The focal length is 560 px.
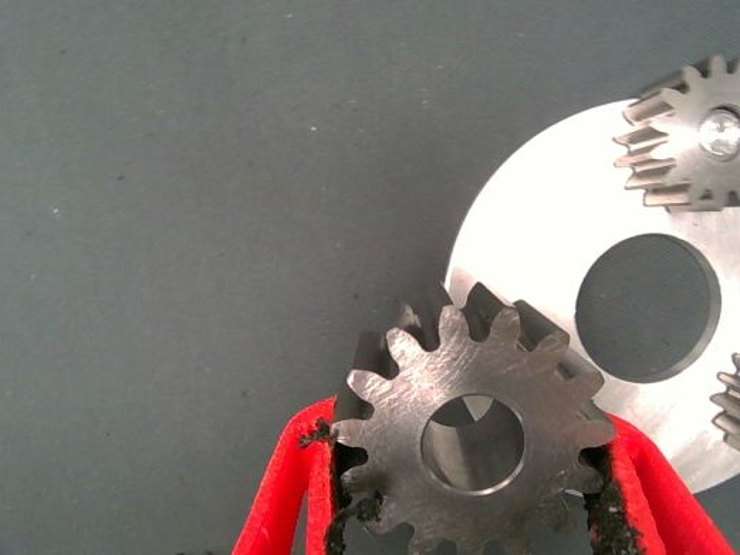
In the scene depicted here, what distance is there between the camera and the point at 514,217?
7.18 inches

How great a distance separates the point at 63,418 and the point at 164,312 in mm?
53

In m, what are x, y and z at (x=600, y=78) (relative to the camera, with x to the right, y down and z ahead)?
(0.078, -0.067, 0.183)

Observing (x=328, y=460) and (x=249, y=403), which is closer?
(x=328, y=460)

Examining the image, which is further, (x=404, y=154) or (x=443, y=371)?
(x=404, y=154)

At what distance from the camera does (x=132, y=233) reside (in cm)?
19.3

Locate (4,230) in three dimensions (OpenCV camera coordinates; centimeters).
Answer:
(-12.3, -1.6, 19.4)

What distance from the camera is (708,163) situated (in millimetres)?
150

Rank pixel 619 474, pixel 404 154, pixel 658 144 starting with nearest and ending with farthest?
pixel 619 474 → pixel 658 144 → pixel 404 154

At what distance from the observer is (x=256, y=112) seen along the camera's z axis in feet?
0.62

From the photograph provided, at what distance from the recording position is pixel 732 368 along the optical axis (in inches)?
7.23

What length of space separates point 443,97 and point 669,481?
14.2cm

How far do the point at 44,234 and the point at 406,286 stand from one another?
0.12 metres

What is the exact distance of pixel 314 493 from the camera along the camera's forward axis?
0.07 m

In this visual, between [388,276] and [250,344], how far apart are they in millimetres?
53

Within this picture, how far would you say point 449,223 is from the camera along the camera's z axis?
0.19 meters

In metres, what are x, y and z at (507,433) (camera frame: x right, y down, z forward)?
(0.022, 0.024, 0.085)

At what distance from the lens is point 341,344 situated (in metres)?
0.19

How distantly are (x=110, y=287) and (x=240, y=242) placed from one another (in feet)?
0.16

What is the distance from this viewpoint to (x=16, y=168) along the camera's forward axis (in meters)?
0.19

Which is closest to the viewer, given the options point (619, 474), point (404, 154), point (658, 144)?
point (619, 474)

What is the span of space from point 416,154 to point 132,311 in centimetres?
11.1
